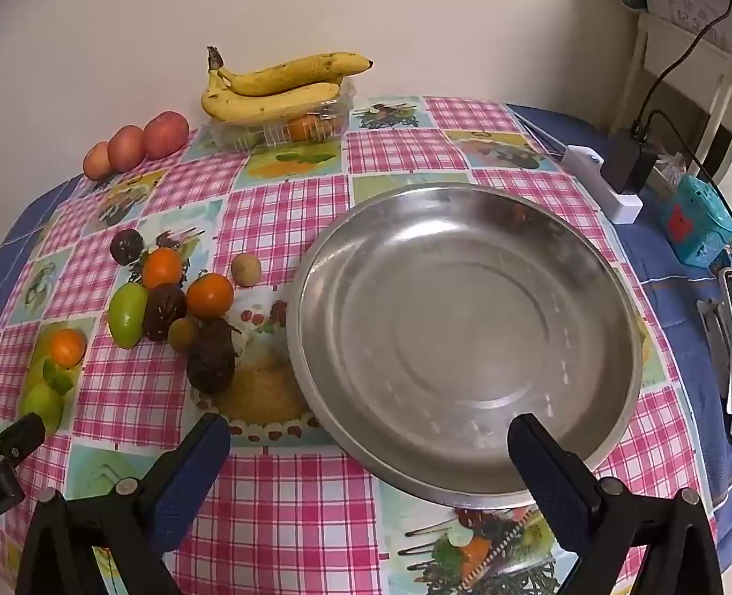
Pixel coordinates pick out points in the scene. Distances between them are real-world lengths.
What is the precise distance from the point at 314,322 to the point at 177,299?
4.29 inches

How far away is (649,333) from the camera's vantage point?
0.646 ft

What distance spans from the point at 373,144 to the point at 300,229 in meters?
0.16

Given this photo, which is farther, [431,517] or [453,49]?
[453,49]

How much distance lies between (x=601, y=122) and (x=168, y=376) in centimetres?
76.6

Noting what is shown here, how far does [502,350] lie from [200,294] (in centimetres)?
20.7

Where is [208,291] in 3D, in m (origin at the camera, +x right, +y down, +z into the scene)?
(-0.107, -0.006, 0.205)

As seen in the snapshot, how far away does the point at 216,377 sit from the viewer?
176 millimetres

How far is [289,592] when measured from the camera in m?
0.12

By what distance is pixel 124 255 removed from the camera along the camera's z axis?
0.830 ft

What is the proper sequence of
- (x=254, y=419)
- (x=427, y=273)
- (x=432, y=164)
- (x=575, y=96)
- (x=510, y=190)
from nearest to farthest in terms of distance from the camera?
(x=254, y=419)
(x=427, y=273)
(x=510, y=190)
(x=432, y=164)
(x=575, y=96)

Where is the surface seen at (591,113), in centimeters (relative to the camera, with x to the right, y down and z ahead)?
(42.5, -36.2, 44.4)

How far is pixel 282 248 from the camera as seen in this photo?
0.866 feet

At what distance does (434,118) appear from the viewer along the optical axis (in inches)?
15.96

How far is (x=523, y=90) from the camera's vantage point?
17.05 inches

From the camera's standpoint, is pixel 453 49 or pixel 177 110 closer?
pixel 453 49

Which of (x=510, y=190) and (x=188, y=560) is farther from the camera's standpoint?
(x=510, y=190)

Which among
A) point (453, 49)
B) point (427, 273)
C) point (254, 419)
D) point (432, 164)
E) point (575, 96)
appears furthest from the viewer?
point (575, 96)

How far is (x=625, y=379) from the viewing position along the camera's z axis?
152 mm

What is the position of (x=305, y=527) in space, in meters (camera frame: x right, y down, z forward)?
(-0.032, 0.121, 0.141)

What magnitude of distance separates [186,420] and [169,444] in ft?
0.07

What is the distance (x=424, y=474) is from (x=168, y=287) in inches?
8.39

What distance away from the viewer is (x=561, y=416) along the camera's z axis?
0.17m
